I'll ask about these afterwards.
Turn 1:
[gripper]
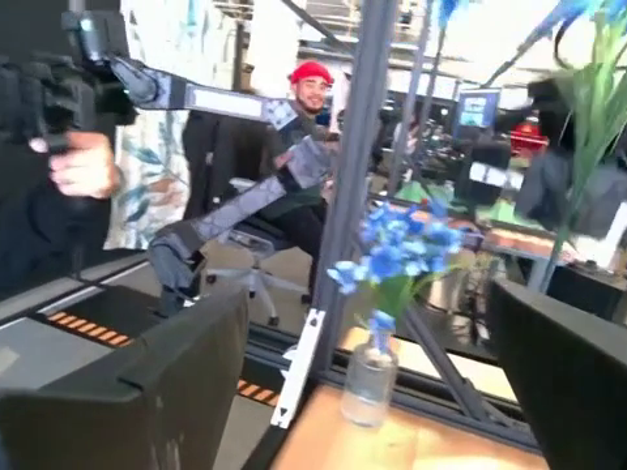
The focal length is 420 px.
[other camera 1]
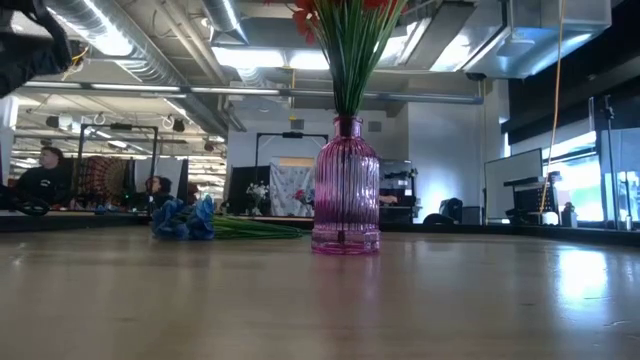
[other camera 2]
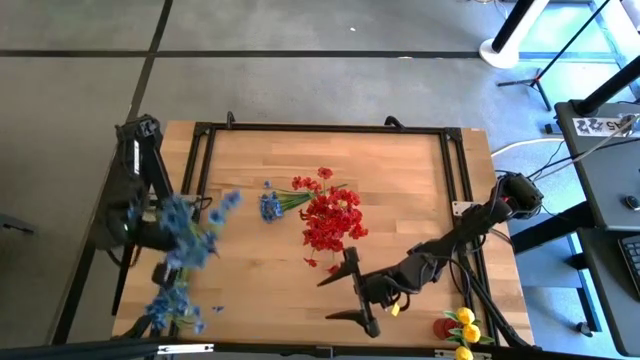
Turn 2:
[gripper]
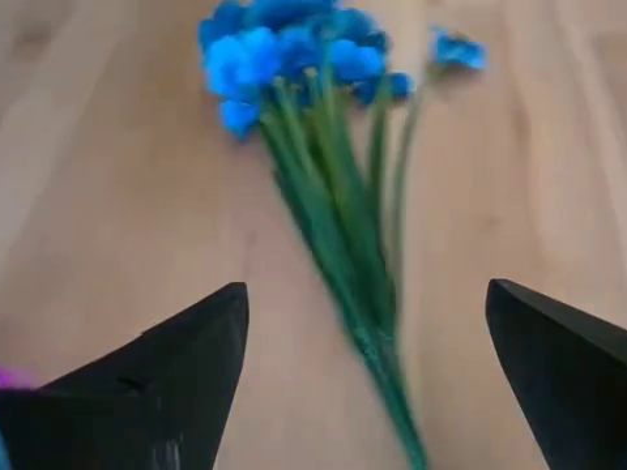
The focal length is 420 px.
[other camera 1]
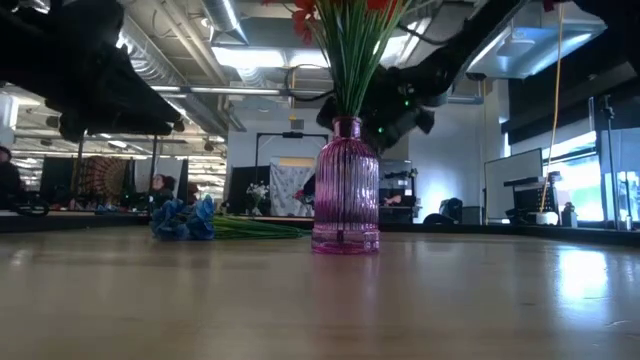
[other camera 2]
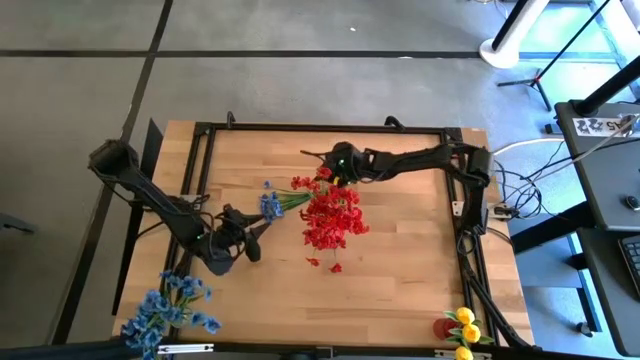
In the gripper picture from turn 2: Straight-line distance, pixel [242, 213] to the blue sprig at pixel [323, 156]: forty-nine millimetres.
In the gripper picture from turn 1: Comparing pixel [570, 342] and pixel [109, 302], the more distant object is pixel [109, 302].
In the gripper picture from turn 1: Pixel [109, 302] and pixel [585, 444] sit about two thousand five hundred forty-six millimetres from each other.
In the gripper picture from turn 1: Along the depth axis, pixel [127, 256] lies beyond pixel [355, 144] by two thousand two hundred seventy-six millimetres.
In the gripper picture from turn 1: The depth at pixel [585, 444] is seventy millimetres.
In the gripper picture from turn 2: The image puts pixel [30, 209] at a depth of two hundred nineteen millimetres.
